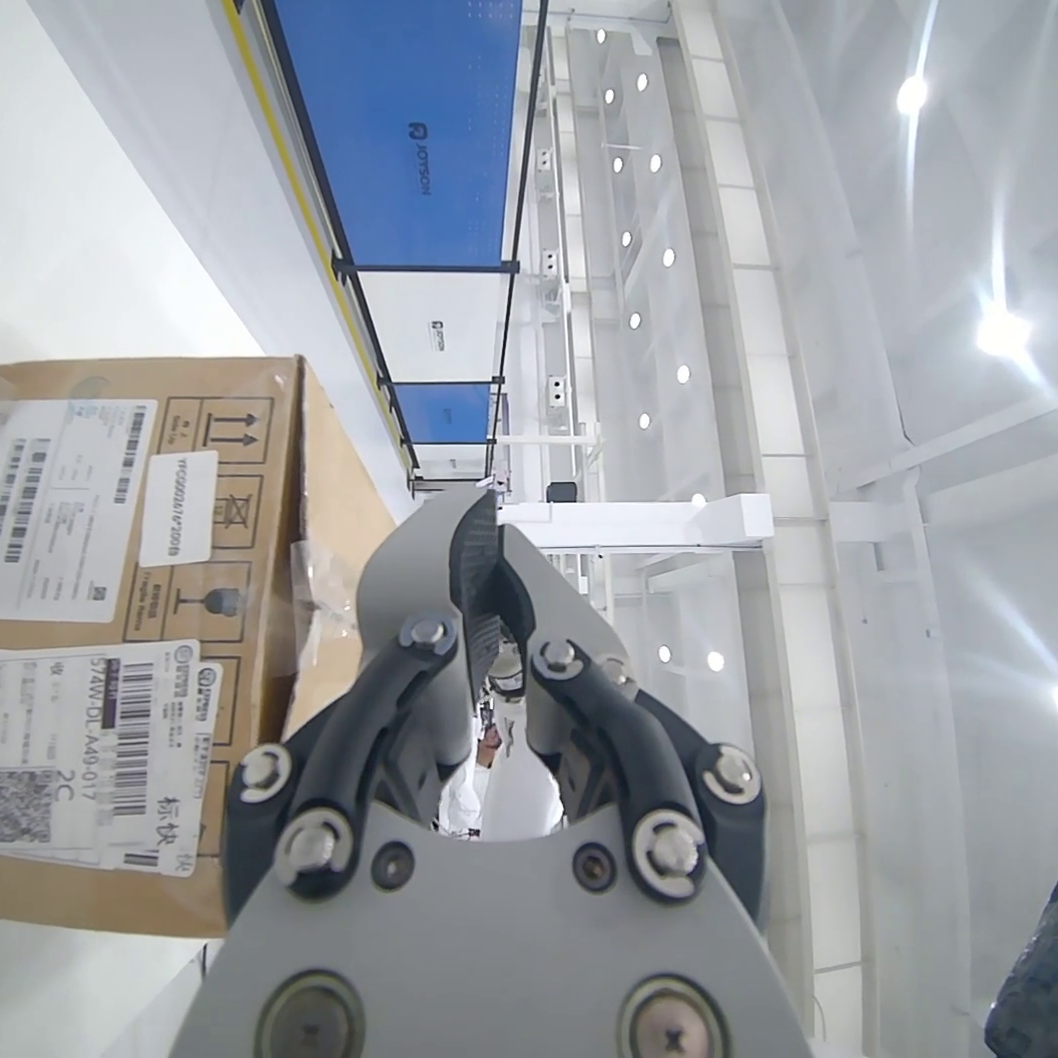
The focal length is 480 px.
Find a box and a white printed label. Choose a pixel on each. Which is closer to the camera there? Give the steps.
Box: pixel (146, 545), depth: about 18.7 cm
White printed label: pixel (79, 754), depth: about 16.5 cm
Compare the depths: 16.5 < 18.7
Closer to the camera: white printed label
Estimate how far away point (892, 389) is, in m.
4.052
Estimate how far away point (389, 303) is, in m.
3.285
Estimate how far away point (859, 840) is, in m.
4.182
